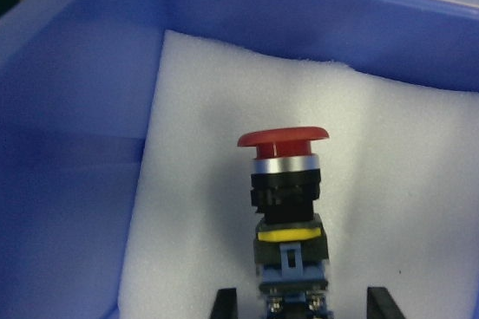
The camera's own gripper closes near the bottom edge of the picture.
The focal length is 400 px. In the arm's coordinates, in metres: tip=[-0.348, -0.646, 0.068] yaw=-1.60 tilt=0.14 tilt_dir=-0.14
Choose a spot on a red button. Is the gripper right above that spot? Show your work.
Red button: pixel (283, 184)
Spot straight below the gripper: (299, 304)
Offset right in the image ≈ -0.005 m
Offset up in the image ≈ 0.050 m
Image right, in the arm's axes = (cos(yaw), sin(yaw)) = (cos(-1.60), sin(-1.60)) = (-0.029, -1.000)
Image up, in the arm's axes = (-sin(yaw), cos(yaw)) = (1.000, -0.029)
Move = offset right · image right + offset up · image up = -0.005 · (-0.029, -1.000) + 0.050 · (1.000, -0.029) = (0.050, 0.004) m
Goal = tip + move = (-0.348, -0.646) + (0.050, 0.004) = (-0.298, -0.642) m
Length of the move = √(0.050² + 0.004²) = 0.050 m
Lined up (within 0.02 m)? 0.050 ≥ 0.02, so no
